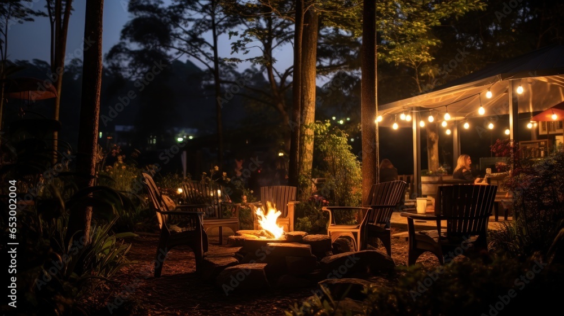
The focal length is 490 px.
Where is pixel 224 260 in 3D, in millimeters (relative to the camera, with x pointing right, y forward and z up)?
(-581, 4898, -1029)

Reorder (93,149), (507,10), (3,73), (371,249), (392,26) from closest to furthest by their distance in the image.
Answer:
(3,73)
(93,149)
(371,249)
(392,26)
(507,10)

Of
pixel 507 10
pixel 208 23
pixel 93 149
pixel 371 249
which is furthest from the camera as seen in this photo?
pixel 208 23

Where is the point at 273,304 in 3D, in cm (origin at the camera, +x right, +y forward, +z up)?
(-7, 407, -123)

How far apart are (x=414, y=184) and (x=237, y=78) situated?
43.0ft

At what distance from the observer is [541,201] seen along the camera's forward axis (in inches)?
206

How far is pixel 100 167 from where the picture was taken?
9836mm

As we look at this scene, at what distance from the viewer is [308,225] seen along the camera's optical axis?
26.2 ft

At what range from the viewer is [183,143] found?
22.7 metres

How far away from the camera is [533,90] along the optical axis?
36.3 ft

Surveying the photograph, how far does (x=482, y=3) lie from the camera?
37.0ft

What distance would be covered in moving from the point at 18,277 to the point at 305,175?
6.80 meters

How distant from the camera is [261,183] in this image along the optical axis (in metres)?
11.3

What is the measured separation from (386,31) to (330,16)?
4.89ft

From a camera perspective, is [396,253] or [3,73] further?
[396,253]

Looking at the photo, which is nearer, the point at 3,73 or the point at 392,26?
the point at 3,73

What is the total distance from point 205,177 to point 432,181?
498 centimetres

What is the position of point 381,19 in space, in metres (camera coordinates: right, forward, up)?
(2.29, 11.20, 3.18)

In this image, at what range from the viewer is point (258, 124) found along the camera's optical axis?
83.0 ft

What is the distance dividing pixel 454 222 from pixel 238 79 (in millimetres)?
17769

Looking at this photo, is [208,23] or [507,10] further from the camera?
[208,23]

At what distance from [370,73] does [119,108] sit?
5834 millimetres

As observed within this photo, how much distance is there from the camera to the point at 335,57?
66.5 feet
